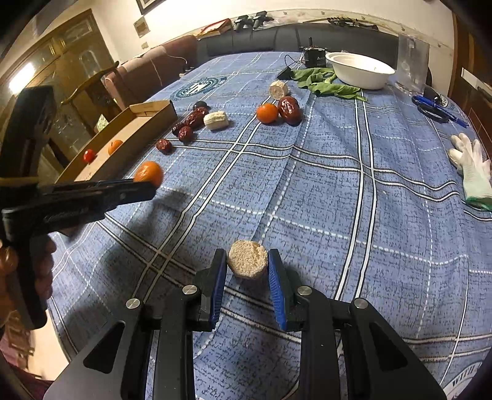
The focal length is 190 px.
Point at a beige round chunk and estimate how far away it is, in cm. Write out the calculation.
Pixel: (246, 258)
Edge pixels: (244, 278), (250, 240)
Apparent size = sqrt((250 - 244)**2 + (278 - 240)**2) = 38 px
Physical size ~ 2.5 cm
Distance = focal length * physical size / apparent size = 190 * 2.5 / 38 = 12.5 cm
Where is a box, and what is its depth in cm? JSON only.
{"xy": [130, 121], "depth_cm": 39.0}
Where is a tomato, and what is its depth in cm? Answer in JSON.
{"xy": [267, 113], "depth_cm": 22.1}
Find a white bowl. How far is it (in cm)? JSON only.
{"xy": [356, 70], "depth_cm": 22.1}
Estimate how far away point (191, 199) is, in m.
0.189
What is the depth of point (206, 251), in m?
0.153
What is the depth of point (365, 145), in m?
0.178
